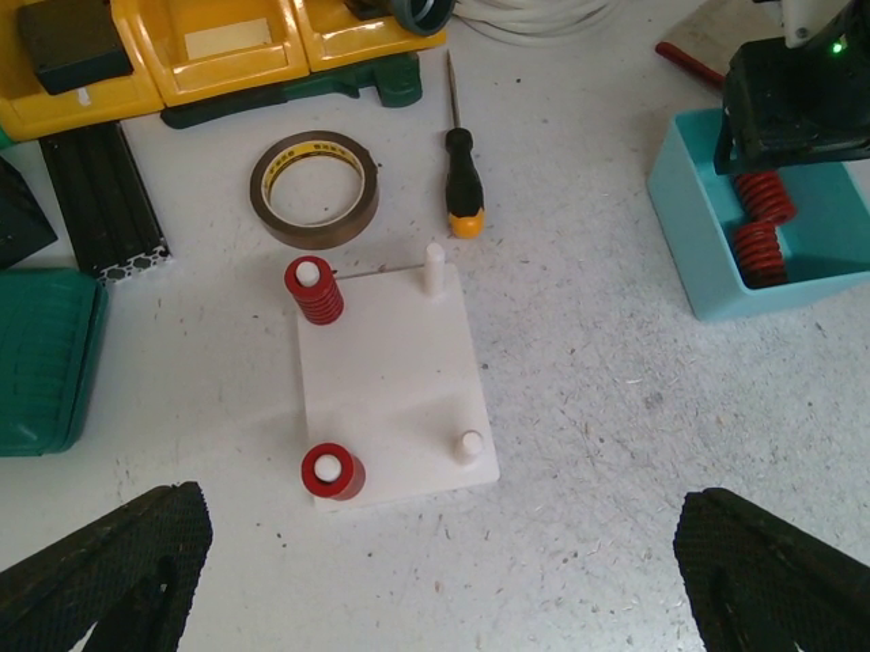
> I'm teleoperating. How do I nudge the gripper in its own frame to get to the screwdriver in centimetres?
right by 0.9, up by 0.9, forward by 35.3
> nearest to the jaws — the tape roll or the white peg plate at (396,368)?
white peg plate
> you're the gripper. is the green case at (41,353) less than 20 cm from your fingertips? (Y/N)
N.
> hmm, the teal bin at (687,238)... left of my hand or right?
right
> Would a 66 cm advance of the TCP along its approach vector fall short of the teal bin? (Y/N)
N.
